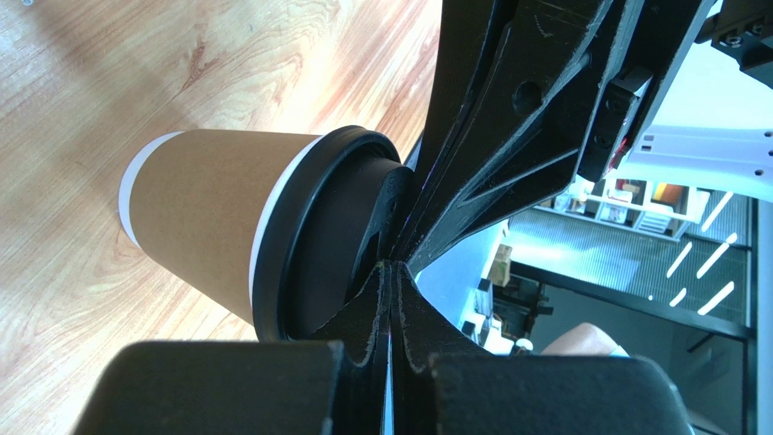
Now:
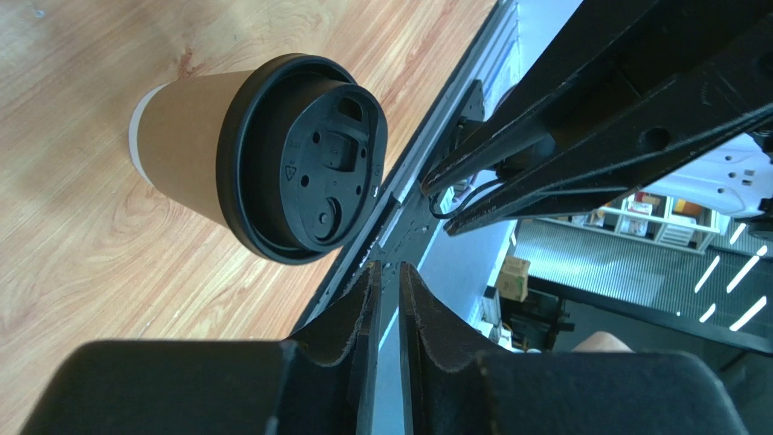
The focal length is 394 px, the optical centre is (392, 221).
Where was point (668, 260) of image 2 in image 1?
[644, 247]
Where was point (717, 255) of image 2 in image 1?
[690, 242]
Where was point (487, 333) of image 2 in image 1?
[479, 326]
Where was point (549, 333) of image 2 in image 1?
[528, 316]
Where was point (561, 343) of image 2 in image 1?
[539, 326]
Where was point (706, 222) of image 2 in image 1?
[683, 210]
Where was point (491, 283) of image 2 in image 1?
[485, 275]
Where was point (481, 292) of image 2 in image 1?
[475, 285]
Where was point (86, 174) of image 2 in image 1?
[86, 192]
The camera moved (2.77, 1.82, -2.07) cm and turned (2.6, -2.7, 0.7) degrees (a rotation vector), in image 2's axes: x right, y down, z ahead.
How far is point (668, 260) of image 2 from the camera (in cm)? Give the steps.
Match in image 1: (644, 247)
Lens distortion: small
Without the rotation = (644, 247) rotated by (-2.6, 2.7, -0.7) degrees = (672, 263)
Parallax in x = 672 − 668 = 4 px, too small to triangulate
Depth ≈ 389.3 cm
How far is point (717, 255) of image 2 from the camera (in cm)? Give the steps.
Match in image 1: (690, 242)
Lens distortion: small
Without the rotation = (690, 242) rotated by (-2.6, 2.7, -0.7) degrees = (722, 257)
Parallax in x = 722 − 717 = 5 px, too small to triangulate
Depth ≈ 375.0 cm
